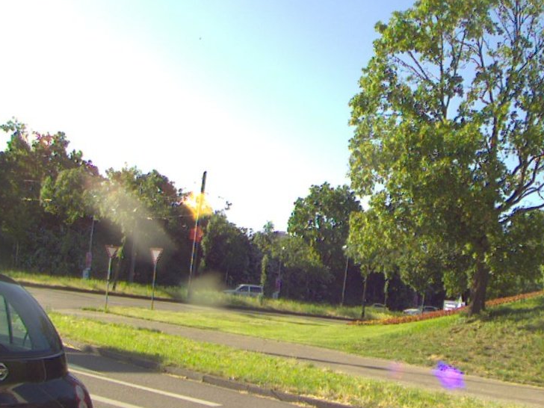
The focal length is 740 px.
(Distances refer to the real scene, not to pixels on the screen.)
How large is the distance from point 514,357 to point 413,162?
5747 millimetres

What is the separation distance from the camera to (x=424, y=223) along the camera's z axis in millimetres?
20268

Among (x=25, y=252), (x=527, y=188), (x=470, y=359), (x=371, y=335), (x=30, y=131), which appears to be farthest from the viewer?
(x=30, y=131)

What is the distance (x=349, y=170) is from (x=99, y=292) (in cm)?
2669

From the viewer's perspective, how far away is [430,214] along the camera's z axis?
21677 mm

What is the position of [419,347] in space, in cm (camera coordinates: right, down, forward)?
(453, 423, 2207)

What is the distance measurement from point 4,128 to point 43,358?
7748 cm

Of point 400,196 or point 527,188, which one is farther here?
point 527,188

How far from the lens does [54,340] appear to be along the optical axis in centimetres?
443

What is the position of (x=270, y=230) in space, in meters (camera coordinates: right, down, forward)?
(-0.06, 1.89, 52.70)

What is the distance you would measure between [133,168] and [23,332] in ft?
144

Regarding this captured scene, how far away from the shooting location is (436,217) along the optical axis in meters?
21.8

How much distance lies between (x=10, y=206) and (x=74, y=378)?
75.5 m

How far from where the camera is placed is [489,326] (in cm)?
2254

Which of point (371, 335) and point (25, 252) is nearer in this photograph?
point (371, 335)

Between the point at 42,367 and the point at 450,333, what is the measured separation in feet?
66.8

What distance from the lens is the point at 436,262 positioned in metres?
41.9

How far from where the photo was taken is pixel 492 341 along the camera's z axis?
20897 mm

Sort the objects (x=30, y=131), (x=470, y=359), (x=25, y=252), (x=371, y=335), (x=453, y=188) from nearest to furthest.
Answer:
(x=470, y=359), (x=453, y=188), (x=371, y=335), (x=25, y=252), (x=30, y=131)

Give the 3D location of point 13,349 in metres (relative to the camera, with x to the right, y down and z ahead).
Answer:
(-1.43, 0.78, 4.07)

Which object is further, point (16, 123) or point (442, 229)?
point (16, 123)

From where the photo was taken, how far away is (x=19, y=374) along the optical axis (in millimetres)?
3949

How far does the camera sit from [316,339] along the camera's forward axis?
85.9 feet
